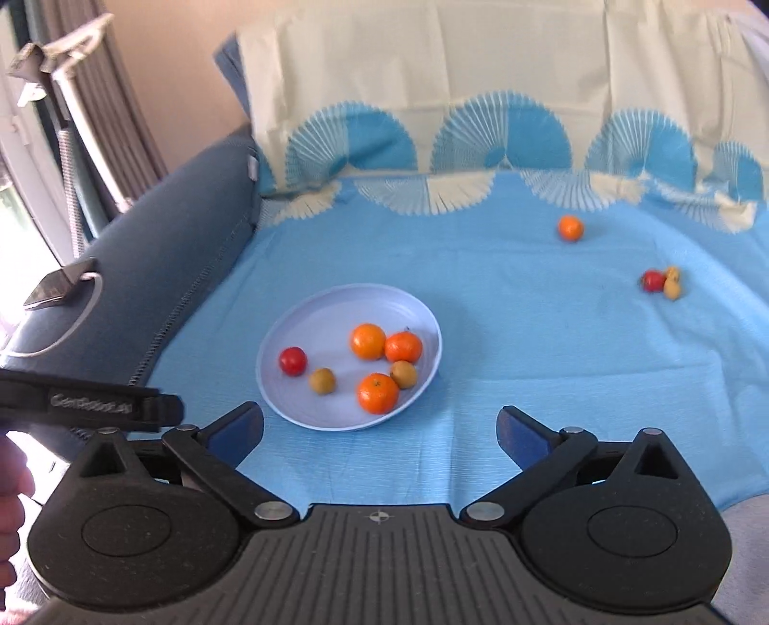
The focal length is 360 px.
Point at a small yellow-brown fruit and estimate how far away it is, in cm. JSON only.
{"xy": [322, 381], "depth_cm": 34.7}
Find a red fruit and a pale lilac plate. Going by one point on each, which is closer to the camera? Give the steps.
Red fruit: at (293, 361), depth ~ 36.9 cm
Pale lilac plate: at (337, 303), depth ~ 43.5 cm
Depths: 36.9 < 43.5
Answer: red fruit
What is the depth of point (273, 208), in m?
0.667
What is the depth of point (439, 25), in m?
0.460
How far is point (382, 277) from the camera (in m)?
0.474
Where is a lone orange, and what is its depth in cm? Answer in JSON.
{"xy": [571, 227], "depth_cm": 44.2}
